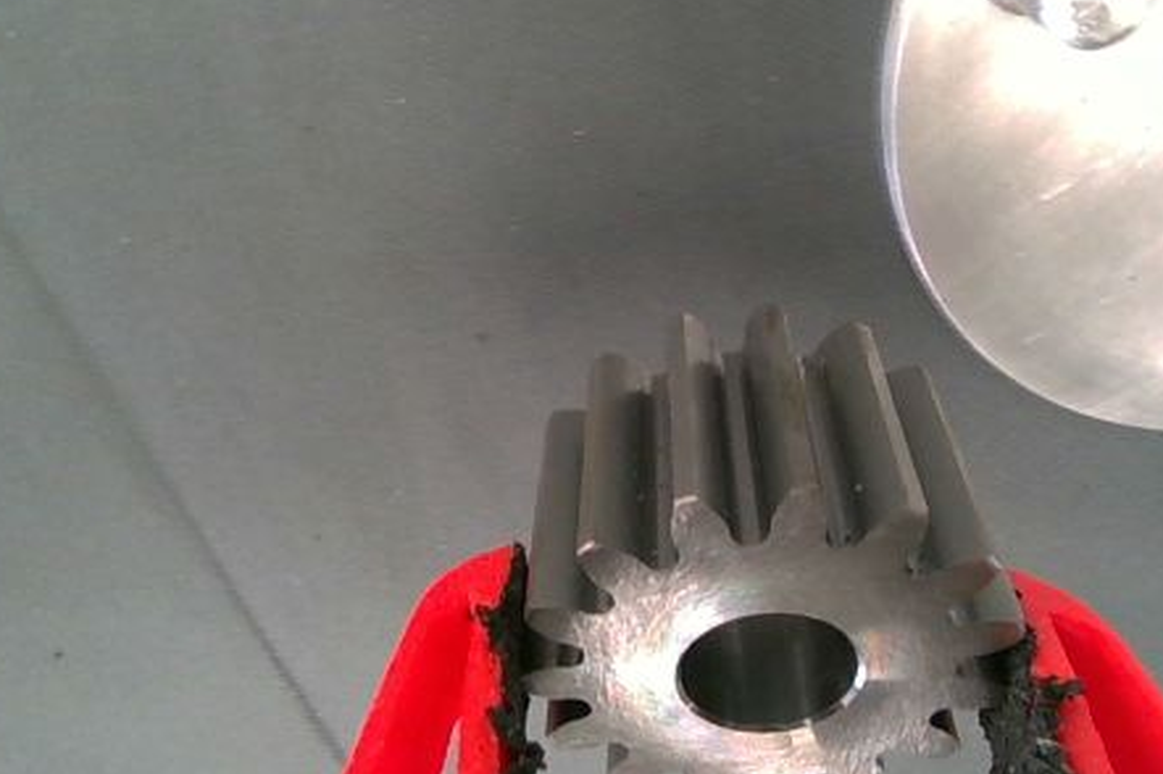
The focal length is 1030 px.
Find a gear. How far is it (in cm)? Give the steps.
Pixel: (717, 562)
Edges: (535, 651), (964, 478)
Size in pixels = sqrt((964 - 535)**2 + (651 - 478)**2) = 463 px
Actual size ~ 3.9 cm
Distance = focal length * actual size / size in pixels = 1030 * 3.9 / 463 = 8.7 cm
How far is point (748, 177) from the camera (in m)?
0.165
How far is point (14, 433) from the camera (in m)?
0.184
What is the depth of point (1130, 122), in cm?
15.7
